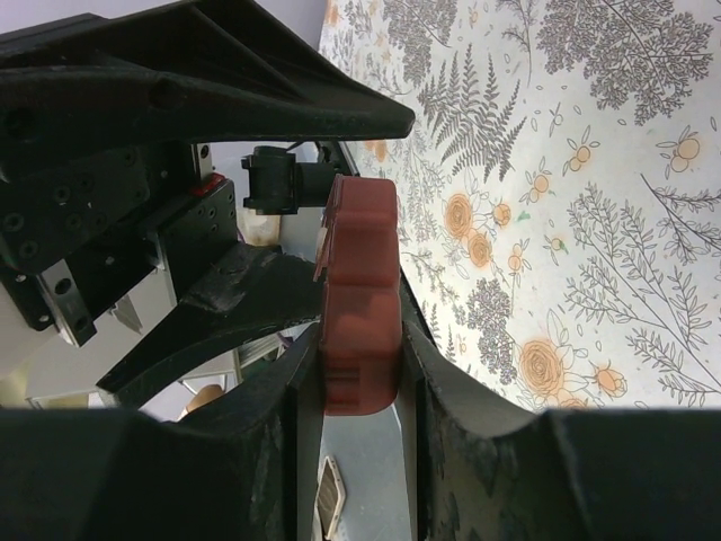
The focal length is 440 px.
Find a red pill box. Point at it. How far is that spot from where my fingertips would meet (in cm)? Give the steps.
Where the fingertips would meet: at (359, 332), depth ≈ 14.9 cm
Red pill box: at (358, 254), depth ≈ 14.0 cm
Forward = object depth − fingertip depth = 14.0 − 14.9 = -0.9 cm
Right of the fingertips ≈ 0.0 cm
Down from the fingertips ≈ -2.6 cm
Distance = √(forward² + right² + down²) = √((-0.9)² + 0.0² + (-2.6)²) = 2.8 cm
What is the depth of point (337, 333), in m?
0.12
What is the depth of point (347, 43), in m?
0.60
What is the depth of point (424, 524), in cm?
7.7
